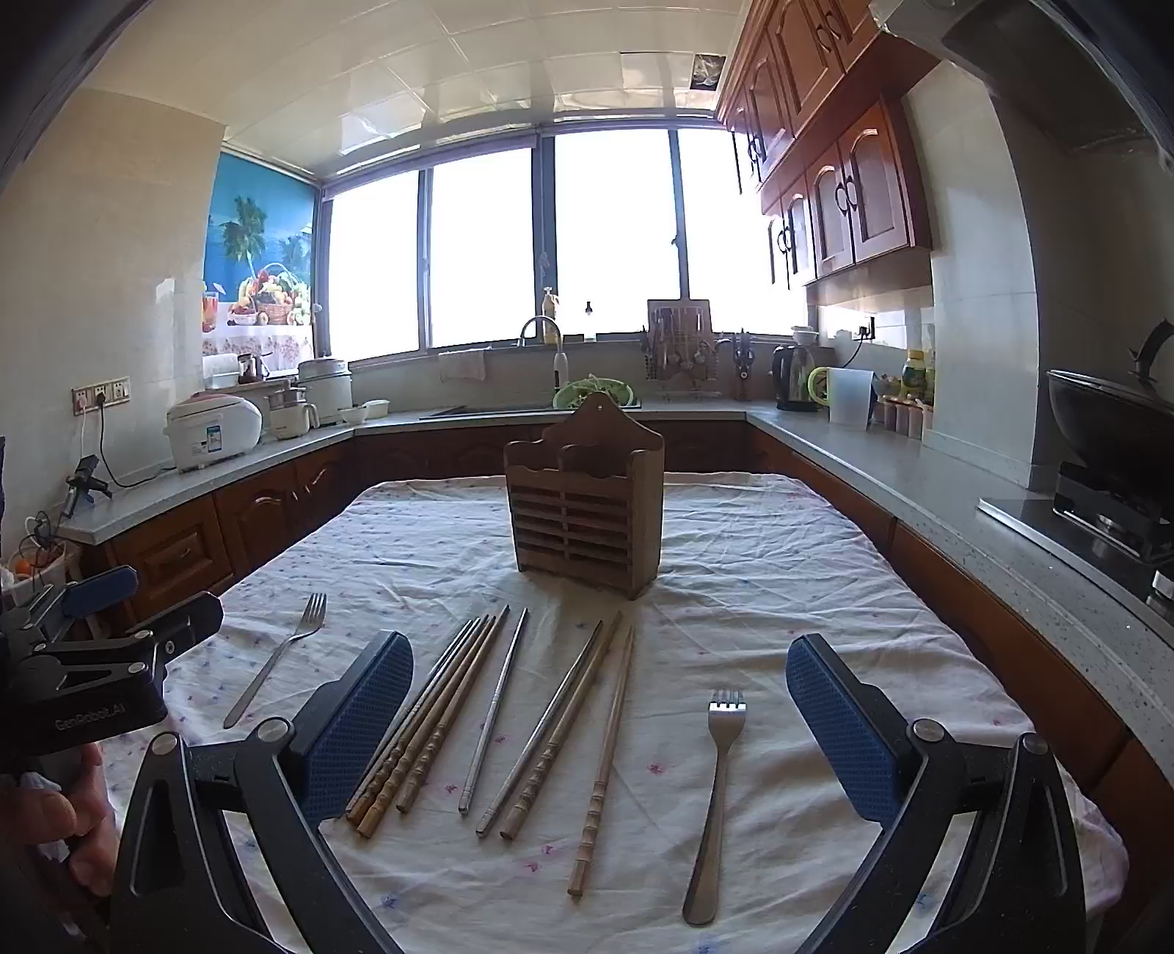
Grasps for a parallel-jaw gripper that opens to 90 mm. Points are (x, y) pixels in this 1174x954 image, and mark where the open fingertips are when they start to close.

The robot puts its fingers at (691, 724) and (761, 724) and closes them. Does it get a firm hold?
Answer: Yes

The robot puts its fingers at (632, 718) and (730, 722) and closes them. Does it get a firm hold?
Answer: No

